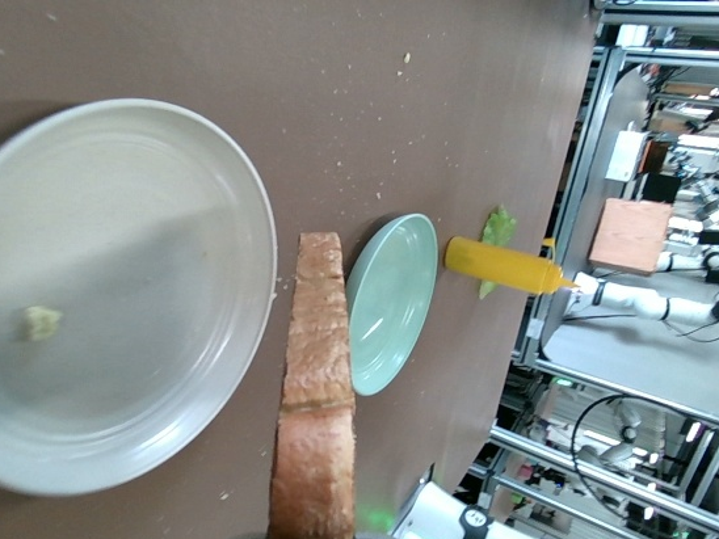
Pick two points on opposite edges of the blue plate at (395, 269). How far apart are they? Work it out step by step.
Real size ≈ 18.9 cm
Edges: (369, 394), (403, 217)
Apparent size = √((403 - 369)² + (394 - 217)²) = 180 px
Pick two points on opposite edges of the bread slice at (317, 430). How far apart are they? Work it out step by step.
Real size ≈ 1.7 cm
Edges: (277, 430), (352, 430)
Apparent size = 352 - 277 = 75 px
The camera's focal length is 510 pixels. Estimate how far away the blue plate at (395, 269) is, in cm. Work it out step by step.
Distance from the camera = focal length · real size / apparent size = 510 · 18.9 / 180 = 53.5 cm
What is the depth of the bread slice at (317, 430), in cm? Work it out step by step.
Distance from the camera = focal length · real size / apparent size = 510 · 1.7 / 75 = 11.6 cm
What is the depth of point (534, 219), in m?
1.166
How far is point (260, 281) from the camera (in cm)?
34.8
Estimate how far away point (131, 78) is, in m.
0.237
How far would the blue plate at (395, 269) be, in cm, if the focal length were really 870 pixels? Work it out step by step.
Distance from the camera = focal length · real size / apparent size = 870 · 18.9 / 180 = 91.3 cm
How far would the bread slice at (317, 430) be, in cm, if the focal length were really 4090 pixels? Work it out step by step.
Distance from the camera = focal length · real size / apparent size = 4090 · 1.7 / 75 = 92.7 cm
